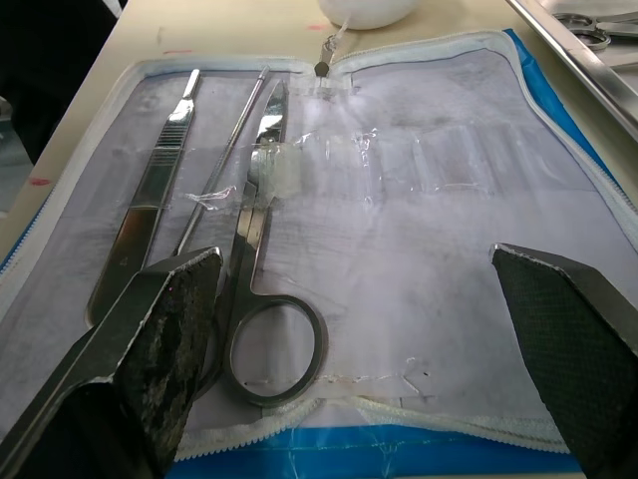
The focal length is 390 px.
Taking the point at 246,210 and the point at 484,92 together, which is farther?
the point at 484,92

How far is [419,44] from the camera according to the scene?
0.601 feet

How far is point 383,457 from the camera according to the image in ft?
0.25

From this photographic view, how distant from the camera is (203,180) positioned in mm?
135

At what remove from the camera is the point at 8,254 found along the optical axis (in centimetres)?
11.3

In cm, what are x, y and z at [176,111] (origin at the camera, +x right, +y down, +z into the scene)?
(-6.0, -5.3, 16.3)

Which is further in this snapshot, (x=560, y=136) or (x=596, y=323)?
(x=560, y=136)

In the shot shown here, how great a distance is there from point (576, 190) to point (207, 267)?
4.41 inches

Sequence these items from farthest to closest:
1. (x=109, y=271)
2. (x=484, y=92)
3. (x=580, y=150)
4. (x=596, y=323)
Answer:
(x=484, y=92)
(x=580, y=150)
(x=109, y=271)
(x=596, y=323)

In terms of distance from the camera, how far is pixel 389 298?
4.03 inches

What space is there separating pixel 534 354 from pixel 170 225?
105mm

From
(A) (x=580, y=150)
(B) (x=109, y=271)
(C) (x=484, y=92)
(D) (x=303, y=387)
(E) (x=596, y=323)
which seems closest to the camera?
(E) (x=596, y=323)

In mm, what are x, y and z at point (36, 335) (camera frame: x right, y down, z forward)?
(-71, 25, 96)

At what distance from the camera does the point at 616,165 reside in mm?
126

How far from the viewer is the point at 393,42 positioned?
0.21m

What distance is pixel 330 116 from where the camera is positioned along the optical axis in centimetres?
15.8

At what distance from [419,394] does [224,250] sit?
2.56 inches

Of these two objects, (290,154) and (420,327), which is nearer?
(420,327)

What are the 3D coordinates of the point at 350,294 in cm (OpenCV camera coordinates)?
(0.8, 1.6, 10.4)

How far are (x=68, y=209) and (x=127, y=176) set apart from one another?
0.072ft

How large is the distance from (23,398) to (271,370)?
0.185 ft

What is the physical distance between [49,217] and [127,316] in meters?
0.08

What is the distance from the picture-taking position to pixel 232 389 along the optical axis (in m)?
0.09
